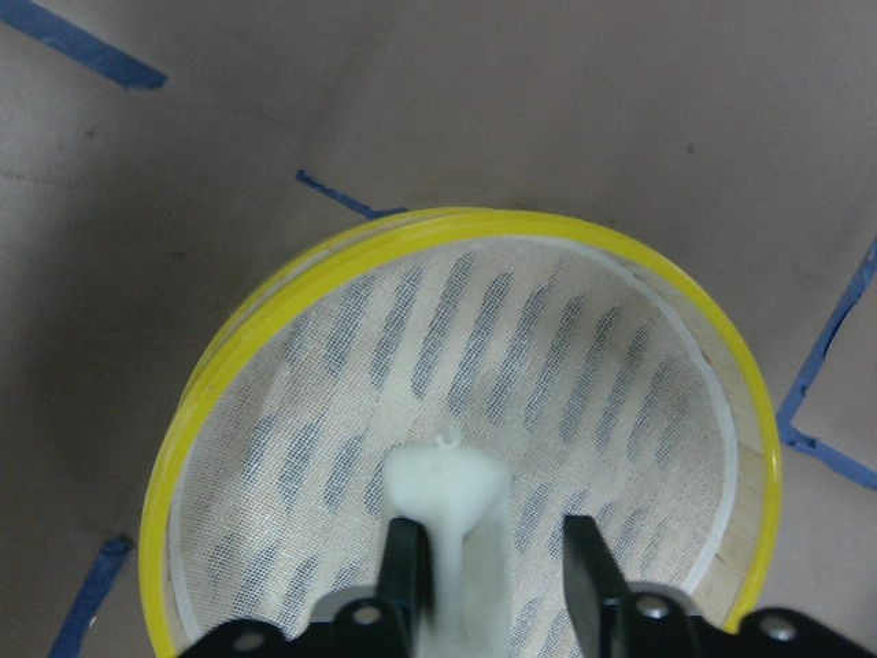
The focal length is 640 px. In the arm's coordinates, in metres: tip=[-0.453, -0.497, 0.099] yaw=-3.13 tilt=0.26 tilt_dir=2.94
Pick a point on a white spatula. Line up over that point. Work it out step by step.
White spatula: at (446, 495)
Spot straight below the gripper: (488, 554)
Offset right in the picture ~ -0.010 m
Offset up in the picture ~ 0.015 m
Picture right, in the arm's axes = (cos(yaw), sin(yaw)) = (cos(-3.13), sin(-3.13)) = (-1.000, -0.012)
Picture up, in the arm's axes = (-sin(yaw), cos(yaw)) = (0.012, -1.000)
Move = offset right * picture right + offset up * picture up = -0.010 * (-1.000, -0.012) + 0.015 * (0.012, -1.000) = (0.010, -0.015) m
Target = tip + move = (-0.453, -0.497) + (0.010, -0.015) = (-0.443, -0.512) m
Length of the move = sqrt(0.010**2 + (-0.015)**2) = 0.018 m
Already lined up (within 0.02 m)? 0.018 < 0.02, so yes
